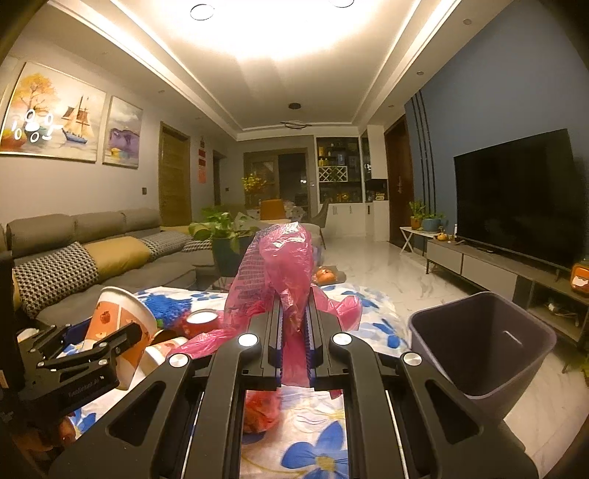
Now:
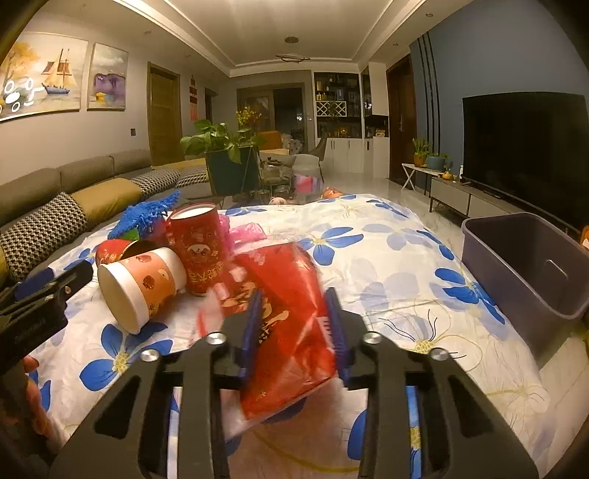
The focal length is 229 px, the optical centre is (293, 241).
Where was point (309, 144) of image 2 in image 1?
[312, 210]
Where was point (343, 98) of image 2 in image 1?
[344, 163]
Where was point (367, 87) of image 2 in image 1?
[367, 150]
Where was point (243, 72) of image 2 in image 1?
[250, 136]
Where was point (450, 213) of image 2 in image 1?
[446, 273]
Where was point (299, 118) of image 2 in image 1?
[303, 181]
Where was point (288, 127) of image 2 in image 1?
[292, 192]
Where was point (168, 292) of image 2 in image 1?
hidden
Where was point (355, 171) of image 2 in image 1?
[356, 235]
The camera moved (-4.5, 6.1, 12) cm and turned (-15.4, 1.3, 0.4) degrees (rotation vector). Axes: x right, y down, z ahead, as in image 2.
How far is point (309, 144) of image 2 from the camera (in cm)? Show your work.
Match in image 1: (312, 210)
Lens distortion: too large to triangulate
Depth ≈ 477.3 cm
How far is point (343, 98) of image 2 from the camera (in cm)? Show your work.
Match in image 1: (344, 163)
Lens distortion: too large to triangulate
Depth ≈ 425.9 cm
